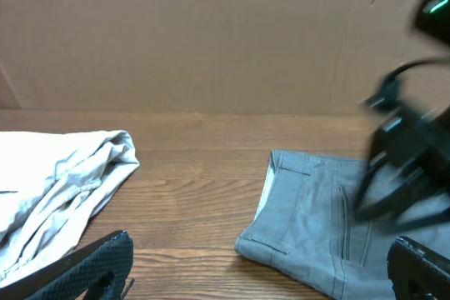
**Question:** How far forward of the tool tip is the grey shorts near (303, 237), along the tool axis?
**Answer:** Roughly 0.157 meters

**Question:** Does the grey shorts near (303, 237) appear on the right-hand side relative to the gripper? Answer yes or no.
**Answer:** Yes

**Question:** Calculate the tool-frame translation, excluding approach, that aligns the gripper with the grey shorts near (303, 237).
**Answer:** 0.046 meters to the right and 0.147 meters down

